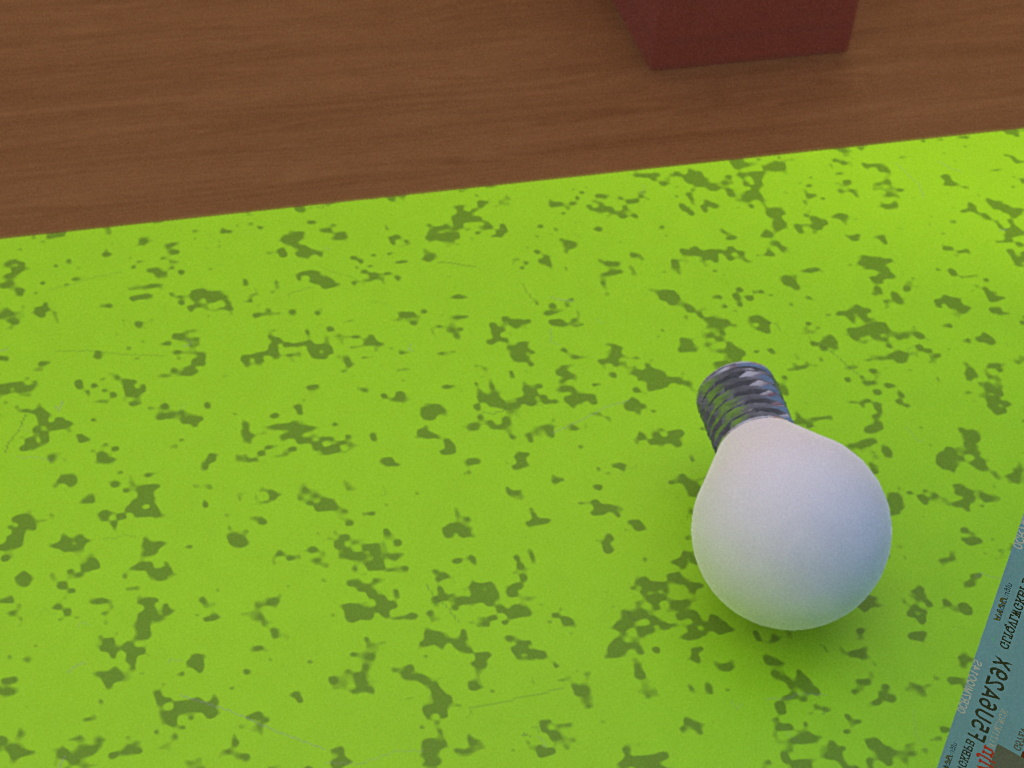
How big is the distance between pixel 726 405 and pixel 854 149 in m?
0.20

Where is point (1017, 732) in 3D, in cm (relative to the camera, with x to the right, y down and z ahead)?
(10.5, 7.3, 46.3)

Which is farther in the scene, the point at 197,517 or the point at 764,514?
the point at 197,517

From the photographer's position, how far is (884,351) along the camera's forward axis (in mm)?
742

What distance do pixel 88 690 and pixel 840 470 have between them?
217mm

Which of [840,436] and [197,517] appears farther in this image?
[840,436]

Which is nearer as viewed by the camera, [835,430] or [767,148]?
[835,430]

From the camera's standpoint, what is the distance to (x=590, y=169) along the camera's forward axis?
7.157 feet

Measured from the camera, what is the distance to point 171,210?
2.08 m

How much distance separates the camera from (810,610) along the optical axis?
61.9 cm

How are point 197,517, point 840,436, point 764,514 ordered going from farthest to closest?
point 840,436, point 197,517, point 764,514

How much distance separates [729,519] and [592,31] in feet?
5.87

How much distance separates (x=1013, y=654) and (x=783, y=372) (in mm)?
285

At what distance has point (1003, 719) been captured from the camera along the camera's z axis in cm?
46.3

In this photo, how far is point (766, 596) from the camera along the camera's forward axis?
61.7 centimetres

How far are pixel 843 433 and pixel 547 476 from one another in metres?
0.10

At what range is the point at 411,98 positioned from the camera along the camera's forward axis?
88.37 inches

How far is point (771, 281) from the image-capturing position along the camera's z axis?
764 millimetres

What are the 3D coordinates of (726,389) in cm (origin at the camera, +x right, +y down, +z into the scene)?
(6.4, 0.2, 66.5)

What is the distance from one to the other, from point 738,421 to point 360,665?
133 mm

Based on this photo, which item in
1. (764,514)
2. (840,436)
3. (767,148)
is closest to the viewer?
(764,514)

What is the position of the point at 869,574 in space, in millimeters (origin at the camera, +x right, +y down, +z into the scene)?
(100, 53, 620)

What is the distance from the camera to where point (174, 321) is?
2.378 ft
